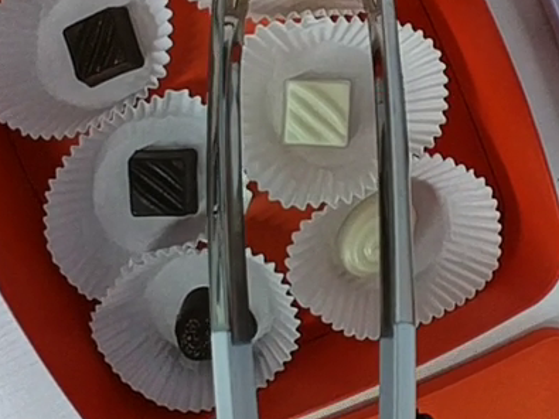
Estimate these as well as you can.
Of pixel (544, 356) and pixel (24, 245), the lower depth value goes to pixel (24, 245).
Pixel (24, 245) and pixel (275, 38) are 12 cm apart.
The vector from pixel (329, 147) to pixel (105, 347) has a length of 12 cm.
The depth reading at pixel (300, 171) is 18 cm.
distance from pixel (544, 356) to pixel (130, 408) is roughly 20 cm
